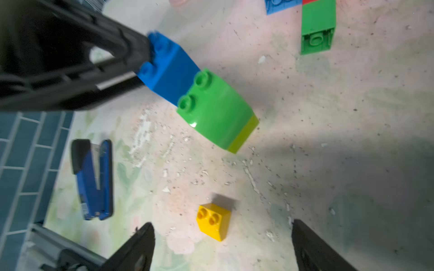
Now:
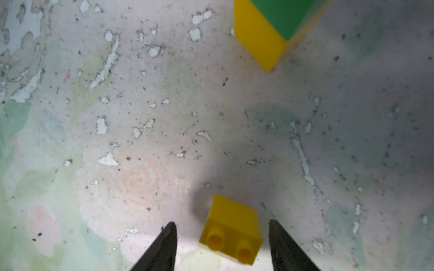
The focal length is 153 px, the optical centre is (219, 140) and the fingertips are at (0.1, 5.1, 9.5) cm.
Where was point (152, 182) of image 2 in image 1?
[183, 199]
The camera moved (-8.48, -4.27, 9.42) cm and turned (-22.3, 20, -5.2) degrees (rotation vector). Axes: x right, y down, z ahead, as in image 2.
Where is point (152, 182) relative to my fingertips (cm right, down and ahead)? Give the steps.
In image 1: (183, 199)
Lens distortion: small, but non-square pixels can throw off triangulation
Depth ≈ 11.4 cm
Right of the camera ≈ -5.0 cm
Down from the camera ≈ 2.9 cm
Offset = (right, down, depth) - fingertips = (-5.0, 2.9, 11.4) - (0.1, 5.1, 9.5) = (-5.1, -2.2, 1.9) cm
Between the fingers? no
